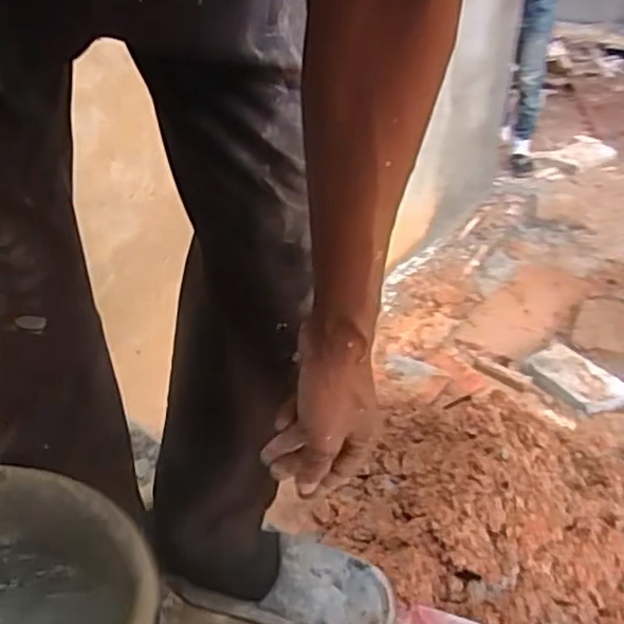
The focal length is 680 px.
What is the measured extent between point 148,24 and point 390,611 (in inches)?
27.92

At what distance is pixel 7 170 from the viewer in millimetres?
505

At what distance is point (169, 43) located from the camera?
509mm

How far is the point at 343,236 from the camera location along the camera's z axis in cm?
47.5

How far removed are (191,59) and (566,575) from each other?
181.4 centimetres

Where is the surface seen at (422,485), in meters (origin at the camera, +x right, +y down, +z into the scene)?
(0.300, 0.493, 2.034)

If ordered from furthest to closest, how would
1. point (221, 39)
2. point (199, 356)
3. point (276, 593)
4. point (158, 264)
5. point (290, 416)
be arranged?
point (158, 264) → point (276, 593) → point (199, 356) → point (290, 416) → point (221, 39)

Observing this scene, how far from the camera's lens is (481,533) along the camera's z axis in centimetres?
184.6

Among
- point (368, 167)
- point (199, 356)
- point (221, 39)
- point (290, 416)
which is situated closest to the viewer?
point (368, 167)

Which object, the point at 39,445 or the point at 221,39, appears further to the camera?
the point at 39,445

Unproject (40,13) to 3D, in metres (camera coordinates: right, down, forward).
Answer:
(-0.202, -0.223, 0.473)

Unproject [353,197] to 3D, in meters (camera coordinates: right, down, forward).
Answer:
(0.025, -0.076, 0.453)

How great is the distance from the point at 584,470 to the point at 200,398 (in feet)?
6.71

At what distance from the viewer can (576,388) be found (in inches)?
109.71

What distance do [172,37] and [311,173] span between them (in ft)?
0.54

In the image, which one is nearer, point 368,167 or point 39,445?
point 368,167

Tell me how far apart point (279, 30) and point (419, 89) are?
182 mm

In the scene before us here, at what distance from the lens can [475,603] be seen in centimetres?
181.6

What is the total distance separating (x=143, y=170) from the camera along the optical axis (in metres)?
1.87

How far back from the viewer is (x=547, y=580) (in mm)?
1885

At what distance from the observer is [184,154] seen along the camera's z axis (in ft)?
1.85

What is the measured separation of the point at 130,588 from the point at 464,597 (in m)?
1.52

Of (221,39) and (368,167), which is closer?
(368,167)
